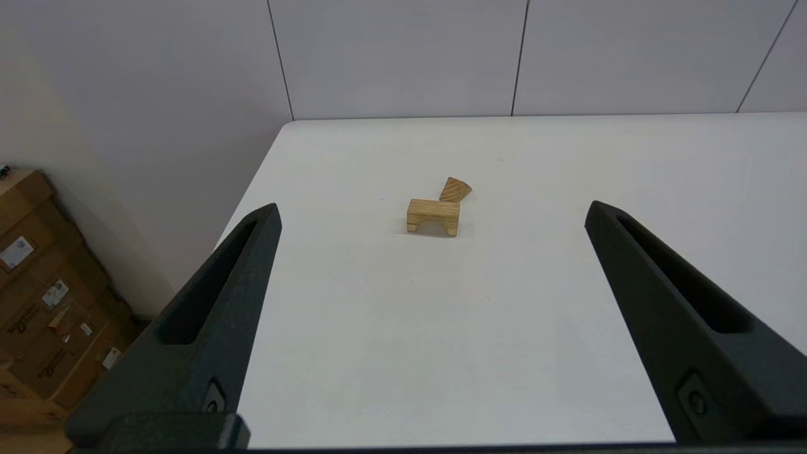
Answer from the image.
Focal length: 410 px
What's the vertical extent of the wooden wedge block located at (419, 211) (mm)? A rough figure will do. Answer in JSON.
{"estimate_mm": 30}
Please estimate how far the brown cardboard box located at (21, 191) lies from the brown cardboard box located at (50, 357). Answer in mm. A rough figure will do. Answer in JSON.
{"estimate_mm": 390}
